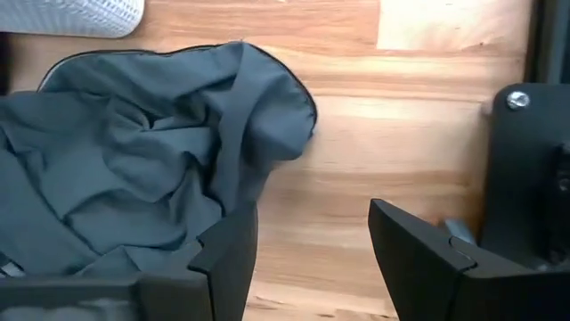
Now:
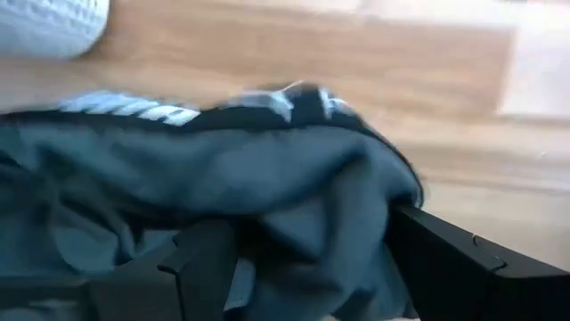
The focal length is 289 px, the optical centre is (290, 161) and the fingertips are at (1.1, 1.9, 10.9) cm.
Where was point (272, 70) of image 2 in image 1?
[236, 35]
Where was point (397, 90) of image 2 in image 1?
[309, 40]
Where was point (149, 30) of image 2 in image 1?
[167, 18]
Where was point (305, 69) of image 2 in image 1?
[255, 32]
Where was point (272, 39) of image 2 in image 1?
[235, 16]
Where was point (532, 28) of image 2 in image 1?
out of view
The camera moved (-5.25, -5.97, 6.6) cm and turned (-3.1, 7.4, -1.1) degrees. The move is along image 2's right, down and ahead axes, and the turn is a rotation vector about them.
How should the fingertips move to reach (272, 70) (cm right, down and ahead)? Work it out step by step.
Match in image 1: (236, 35)
Lens distortion: small
Without the rotation = (236, 35) rotated by (3.1, -7.4, 1.1) degrees = (197, 10)
Shift in x = 197 - 272 = -75 px
Pixels from centre = 197 - 290 = -93 px
Depth = (focal length · move right - pixels from centre · move ahead) / shift = (289 · (-5.25) - (-93) · 6.6) / (-75) = (-1517.25 - (-613.8)) / (-75) = -903.45 / (-75) = 12.0 cm
Right of the camera = (x - centre x) · depth / focal length = (272 - 290) · 12.0 / 289 = -0.7 cm
Down from the camera = (y - centre y) · depth / focal length = (70 - 161) · 12.0 / 289 = -3.8 cm
Offset = (right, down, depth) - fingertips = (-0.7, -3.8, 12.0) - (1.1, 1.9, 10.9) = (-1.8, -5.7, 1.1) cm
Between the fingers? no
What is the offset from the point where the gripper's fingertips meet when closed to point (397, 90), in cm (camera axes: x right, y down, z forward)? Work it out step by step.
Match in image 1: (309, 40)
Lens distortion: small
Without the rotation = (309, 40) rotated by (3.1, -7.4, 1.1) degrees = (274, 21)
Shift in x = 274 - 397 = -123 px
Pixels from centre = 274 - 290 = -16 px
Depth = (focal length · move right - pixels from centre · move ahead) / shift = (289 · (-5.25) - (-16) · 6.6) / (-123) = (-1517.25 - (-105.6)) / (-123) = -1411.65 / (-123) = 11.5 cm
Right of the camera = (x - centre x) · depth / focal length = (397 - 290) · 11.5 / 289 = 4.3 cm
Down from the camera = (y - centre y) · depth / focal length = (90 - 161) · 11.5 / 289 = -2.8 cm
Offset = (right, down, depth) - fingertips = (4.3, -2.8, 11.5) - (1.1, 1.9, 10.9) = (3.2, -4.7, 0.6) cm
Between the fingers? no
